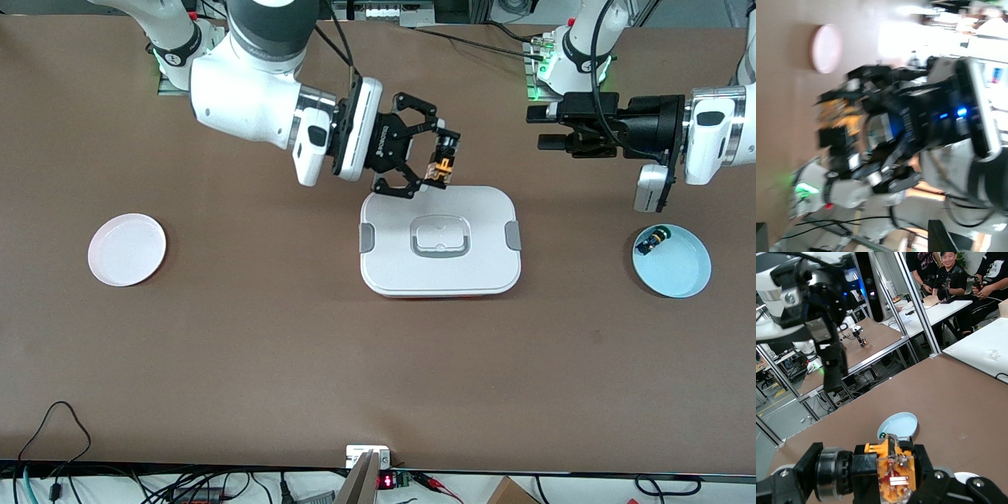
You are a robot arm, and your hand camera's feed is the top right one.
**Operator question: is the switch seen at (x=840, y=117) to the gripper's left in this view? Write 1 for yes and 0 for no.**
1

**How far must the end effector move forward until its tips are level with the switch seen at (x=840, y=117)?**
17.0 cm.

